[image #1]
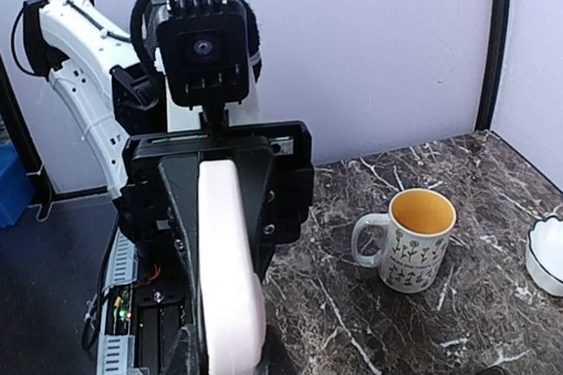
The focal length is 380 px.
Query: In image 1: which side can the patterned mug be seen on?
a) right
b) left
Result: a
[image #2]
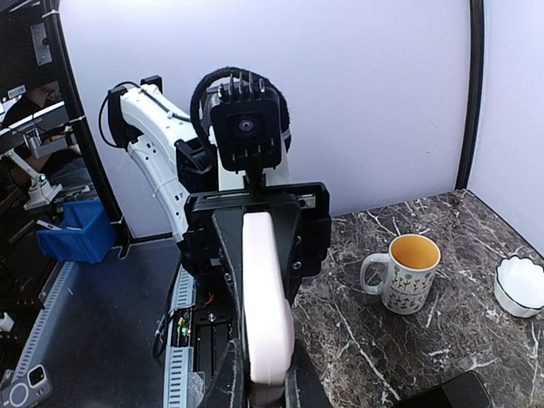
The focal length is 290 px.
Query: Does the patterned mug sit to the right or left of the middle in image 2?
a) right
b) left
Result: a
